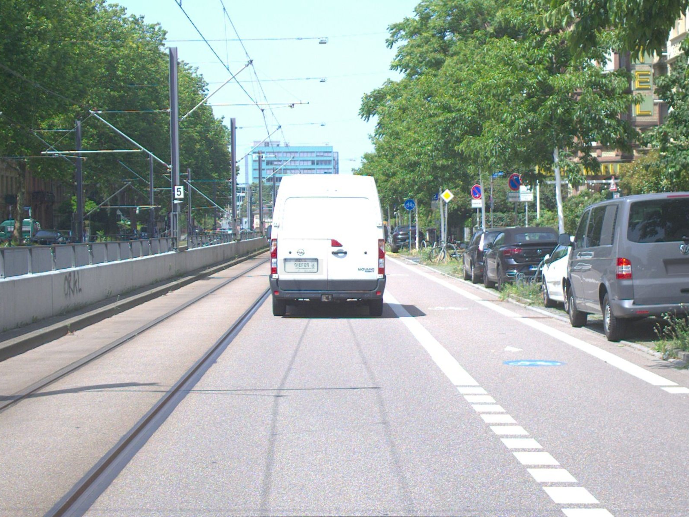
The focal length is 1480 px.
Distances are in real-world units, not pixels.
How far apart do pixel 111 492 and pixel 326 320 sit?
1661 centimetres

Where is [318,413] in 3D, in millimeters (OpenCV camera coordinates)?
(-224, 1330, 12713)

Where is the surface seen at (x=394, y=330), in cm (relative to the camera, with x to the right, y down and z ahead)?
(79, 112, 2310)

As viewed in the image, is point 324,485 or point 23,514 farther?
point 324,485

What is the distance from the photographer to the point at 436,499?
868 cm

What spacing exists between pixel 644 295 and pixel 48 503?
40.7 feet

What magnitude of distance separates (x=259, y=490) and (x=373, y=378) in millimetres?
6972

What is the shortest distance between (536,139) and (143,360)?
15.9m

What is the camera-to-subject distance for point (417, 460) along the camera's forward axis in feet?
33.4

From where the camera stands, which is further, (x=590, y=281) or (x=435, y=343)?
(x=590, y=281)

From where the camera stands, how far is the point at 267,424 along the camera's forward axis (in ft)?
39.3

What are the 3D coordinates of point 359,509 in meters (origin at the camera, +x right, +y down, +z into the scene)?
(0.08, 1.40, 8.30)

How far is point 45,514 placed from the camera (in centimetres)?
816

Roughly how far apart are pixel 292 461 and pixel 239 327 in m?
13.8

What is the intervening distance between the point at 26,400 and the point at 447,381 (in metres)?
4.35

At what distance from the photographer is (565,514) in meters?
8.15

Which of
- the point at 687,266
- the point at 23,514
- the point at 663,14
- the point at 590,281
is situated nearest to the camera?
the point at 23,514

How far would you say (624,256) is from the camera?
1983cm

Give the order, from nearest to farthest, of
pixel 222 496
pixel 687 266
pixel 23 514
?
pixel 23 514 → pixel 222 496 → pixel 687 266

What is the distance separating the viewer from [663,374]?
16.2 metres

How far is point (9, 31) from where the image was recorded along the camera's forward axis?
219ft

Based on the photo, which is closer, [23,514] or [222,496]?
[23,514]

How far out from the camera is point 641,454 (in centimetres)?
1043
